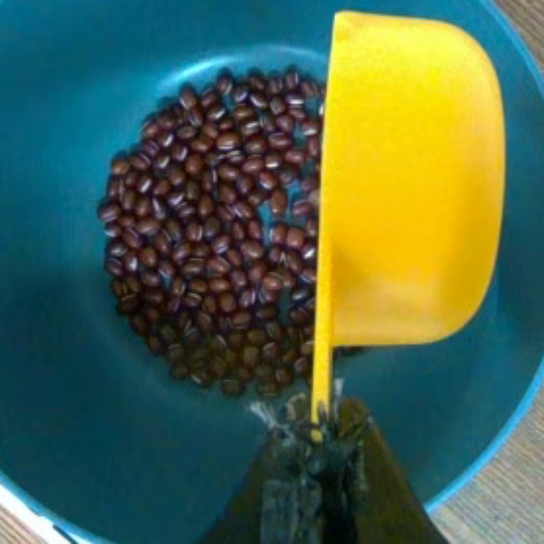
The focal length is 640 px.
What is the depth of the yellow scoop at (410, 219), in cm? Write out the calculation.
Real size ≈ 3.2 cm
Edges: (321, 215), (499, 223)
Apparent size = √((499 - 321)² + (223 - 215)²) = 178 px
Distance = focal length × real size / apparent size = 640 × 3.2 / 178 = 11.5 cm
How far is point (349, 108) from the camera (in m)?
0.10
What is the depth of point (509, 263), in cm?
17.7
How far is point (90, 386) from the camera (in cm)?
19.3
